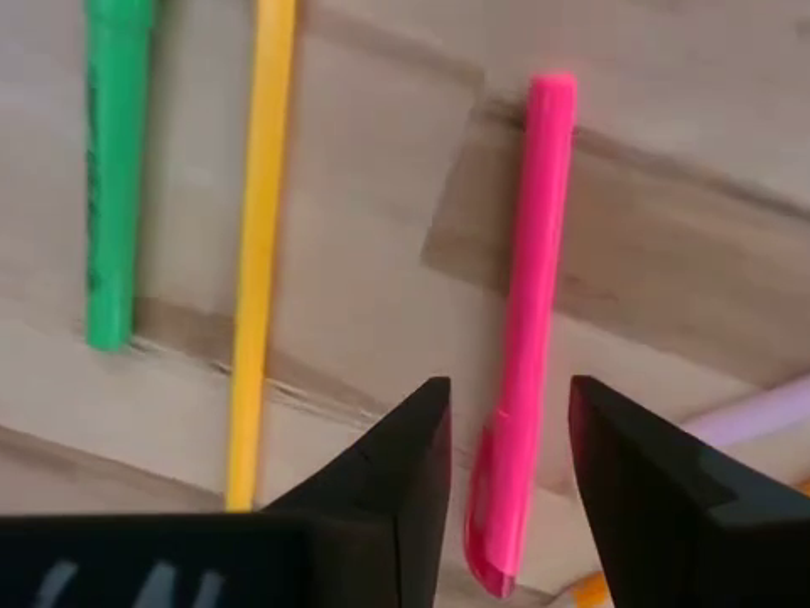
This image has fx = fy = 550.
From the wrist camera's view, which side of the yellow pencil @ (260, 254) faces toward the gripper: left or right?
right
Suppose the image is cut in two down the middle and only the right piece is saved. Is the yellow pencil @ (260, 254) in the saved piece?
no
If you walked around to the far side and faced the camera, would the pink pen @ (520, 321) be on your left or right relative to the green marker @ (115, 161)?
left
Is it wrong to say the pink pen @ (520, 321) isn't to the left of the green marker @ (115, 161)?
no
